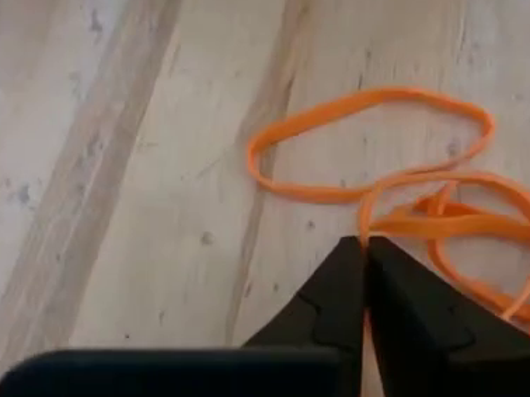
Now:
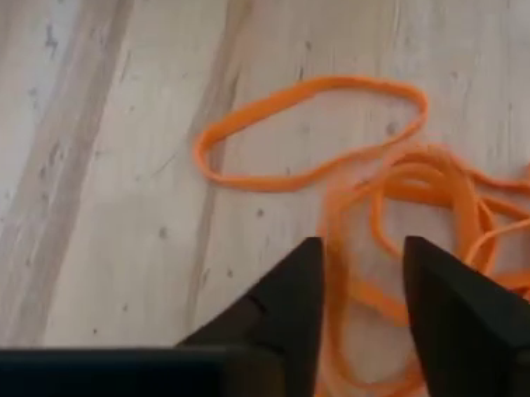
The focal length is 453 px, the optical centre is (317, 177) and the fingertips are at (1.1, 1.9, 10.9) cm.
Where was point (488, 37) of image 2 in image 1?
out of view
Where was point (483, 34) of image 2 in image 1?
out of view
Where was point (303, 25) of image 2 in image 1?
[364, 33]
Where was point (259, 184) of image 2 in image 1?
[312, 195]
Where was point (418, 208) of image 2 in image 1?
[480, 234]
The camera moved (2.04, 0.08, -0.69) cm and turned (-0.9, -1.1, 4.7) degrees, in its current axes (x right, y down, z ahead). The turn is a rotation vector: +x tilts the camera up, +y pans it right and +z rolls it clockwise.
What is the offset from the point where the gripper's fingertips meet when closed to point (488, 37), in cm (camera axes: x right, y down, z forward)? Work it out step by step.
Match in image 1: out of view, so can't triangulate
Estimated depth ~ 15.7 cm
Right of the camera = (x - centre x) * depth / focal length = (488 - 317) * 15.7 / 453 = 5.9 cm
Down from the camera = (y - centre y) * depth / focal length = (37 - 177) * 15.7 / 453 = -4.9 cm
Offset = (right, down, depth) - fingertips = (5.9, -4.9, 15.7) - (1.1, 1.9, 10.9) = (4.8, -6.8, 4.8) cm
Between the fingers? no
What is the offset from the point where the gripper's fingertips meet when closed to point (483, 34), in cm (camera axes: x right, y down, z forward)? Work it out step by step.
Match in image 1: out of view, so can't triangulate
Estimated depth ~ 15.7 cm
Right of the camera = (x - centre x) * depth / focal length = (483 - 317) * 15.7 / 453 = 5.8 cm
Down from the camera = (y - centre y) * depth / focal length = (34 - 177) * 15.7 / 453 = -5.0 cm
Offset = (right, down, depth) - fingertips = (5.8, -5.0, 15.7) - (1.1, 1.9, 10.9) = (4.7, -6.9, 4.8) cm
Between the fingers? no
